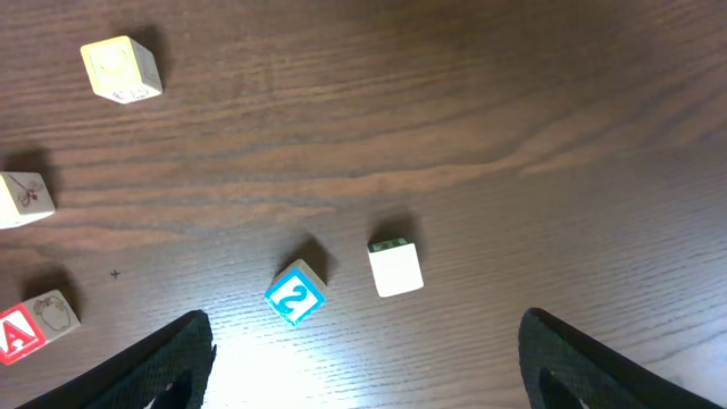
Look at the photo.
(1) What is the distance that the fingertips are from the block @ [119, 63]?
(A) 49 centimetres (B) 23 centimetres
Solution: B
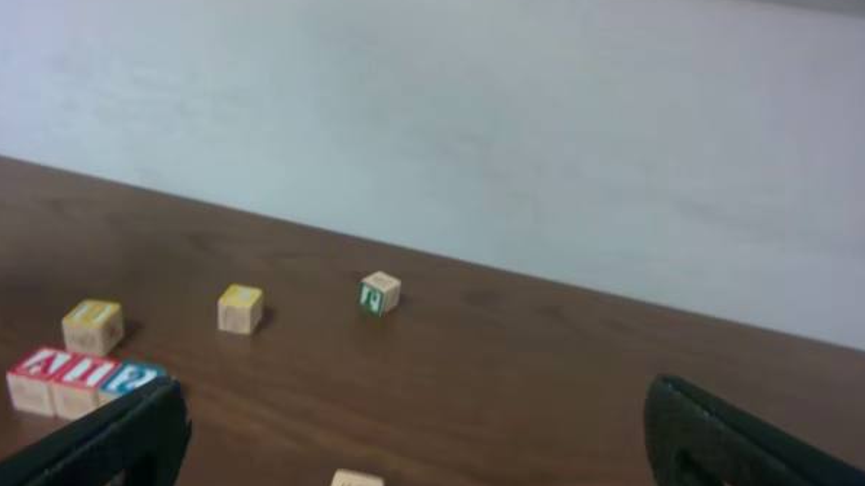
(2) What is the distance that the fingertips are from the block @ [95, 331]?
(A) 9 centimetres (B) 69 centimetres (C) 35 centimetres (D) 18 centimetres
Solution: C
